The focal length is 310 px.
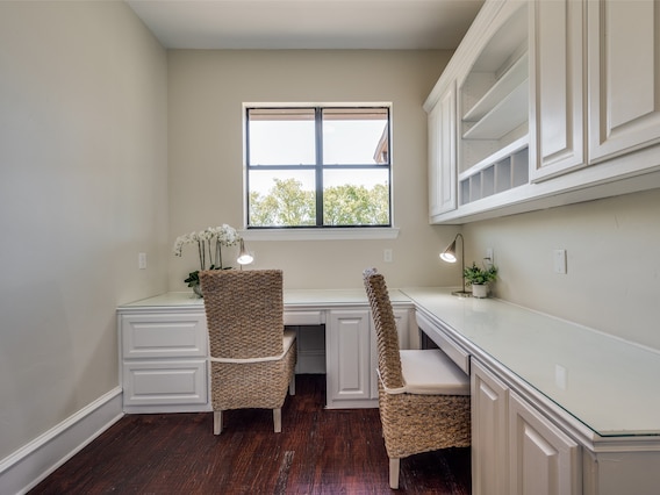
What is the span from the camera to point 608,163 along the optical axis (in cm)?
86

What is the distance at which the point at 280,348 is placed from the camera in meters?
1.88

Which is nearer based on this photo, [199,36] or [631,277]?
[631,277]

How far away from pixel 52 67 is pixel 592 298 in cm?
282

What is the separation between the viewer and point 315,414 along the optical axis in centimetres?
210

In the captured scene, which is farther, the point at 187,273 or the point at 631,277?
the point at 187,273

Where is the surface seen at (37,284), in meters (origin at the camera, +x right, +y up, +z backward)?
(-1.40, -0.18, -1.56)

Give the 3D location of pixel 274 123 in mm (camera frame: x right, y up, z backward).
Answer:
(-487, 1114, -2822)

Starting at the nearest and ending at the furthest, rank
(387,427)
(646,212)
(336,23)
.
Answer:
(646,212) → (387,427) → (336,23)

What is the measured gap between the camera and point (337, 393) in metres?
2.13

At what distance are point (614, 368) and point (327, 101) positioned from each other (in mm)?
2599

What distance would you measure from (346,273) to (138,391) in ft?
5.58

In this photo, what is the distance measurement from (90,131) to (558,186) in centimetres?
243

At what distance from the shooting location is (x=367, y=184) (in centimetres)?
280

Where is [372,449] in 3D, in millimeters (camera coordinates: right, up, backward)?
(243, -1128, -1724)

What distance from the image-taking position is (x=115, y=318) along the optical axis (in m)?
2.10

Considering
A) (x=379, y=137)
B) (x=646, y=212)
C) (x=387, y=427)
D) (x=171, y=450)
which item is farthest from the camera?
(x=379, y=137)

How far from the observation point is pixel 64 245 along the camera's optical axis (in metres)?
1.71

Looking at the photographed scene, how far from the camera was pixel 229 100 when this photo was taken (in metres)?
2.73

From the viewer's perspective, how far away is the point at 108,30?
81.4 inches

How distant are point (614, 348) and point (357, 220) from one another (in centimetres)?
196

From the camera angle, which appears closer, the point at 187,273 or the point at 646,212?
the point at 646,212

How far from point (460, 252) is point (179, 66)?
291 cm
